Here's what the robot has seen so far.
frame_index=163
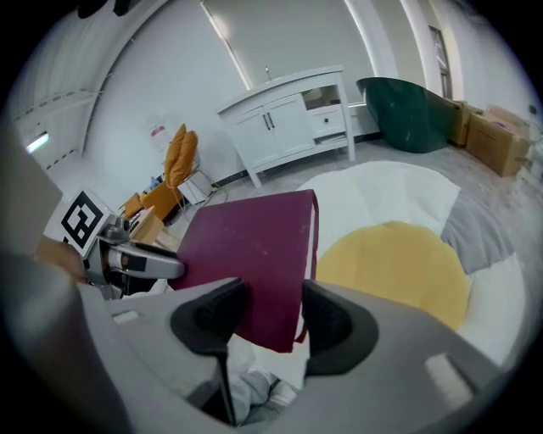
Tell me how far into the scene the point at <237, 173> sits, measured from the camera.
around 1.618 meters
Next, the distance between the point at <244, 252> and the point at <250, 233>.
around 0.018 meters
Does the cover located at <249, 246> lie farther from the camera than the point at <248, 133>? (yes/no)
no
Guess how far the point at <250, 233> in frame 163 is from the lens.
around 0.121 meters
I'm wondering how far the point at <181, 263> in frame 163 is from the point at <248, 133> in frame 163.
around 1.047 meters
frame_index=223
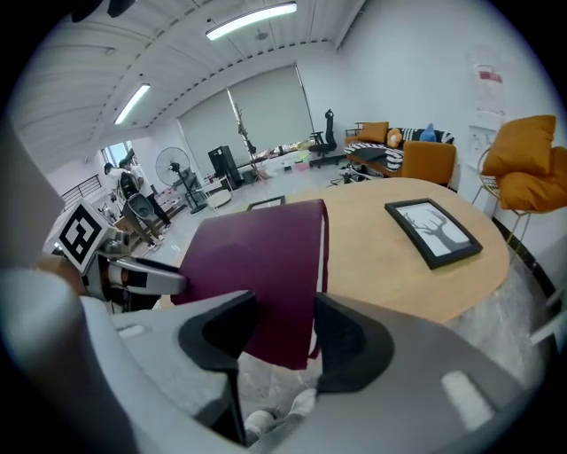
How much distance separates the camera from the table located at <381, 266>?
around 0.193 meters
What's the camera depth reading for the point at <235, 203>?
around 2.212 meters
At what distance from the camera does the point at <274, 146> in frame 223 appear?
around 3.072 meters
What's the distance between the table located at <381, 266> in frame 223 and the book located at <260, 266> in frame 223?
around 0.199 meters
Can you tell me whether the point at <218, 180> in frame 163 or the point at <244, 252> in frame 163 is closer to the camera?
the point at <244, 252> in frame 163
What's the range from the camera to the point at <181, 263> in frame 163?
around 0.136 meters
